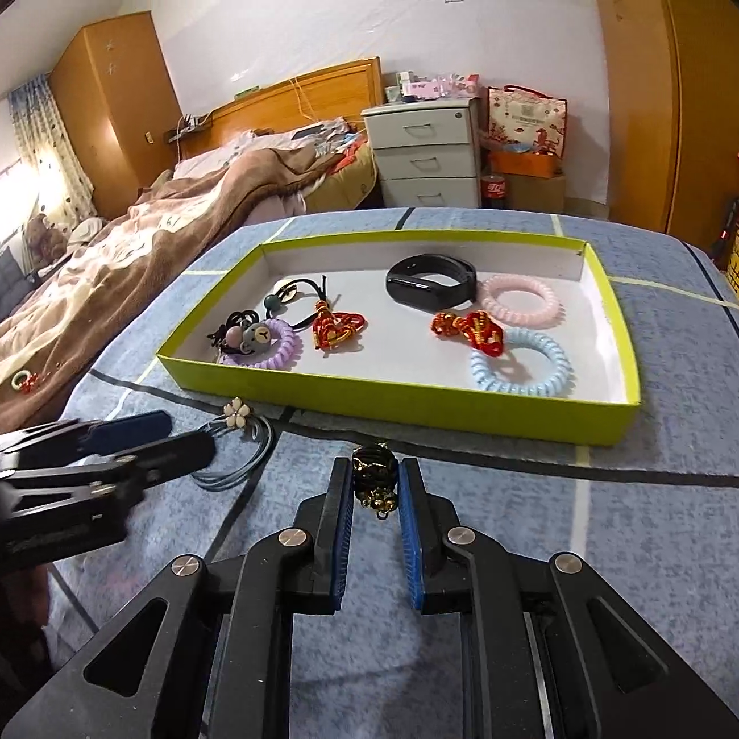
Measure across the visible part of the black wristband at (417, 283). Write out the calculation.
Actual size ≈ 6.1 cm
Edge pixels: (385, 283), (477, 283)
Apparent size = 477 − 385 = 92 px
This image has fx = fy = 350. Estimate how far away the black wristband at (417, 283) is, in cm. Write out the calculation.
Depth = focal length × actual size / apparent size = 350 × 6.1 / 92 = 23.2 cm
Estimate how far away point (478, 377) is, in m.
0.173
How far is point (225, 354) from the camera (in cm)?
22.5
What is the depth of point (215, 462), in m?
0.177
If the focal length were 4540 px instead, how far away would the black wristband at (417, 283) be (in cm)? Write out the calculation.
Depth = focal length × actual size / apparent size = 4540 × 6.1 / 92 = 301.0 cm
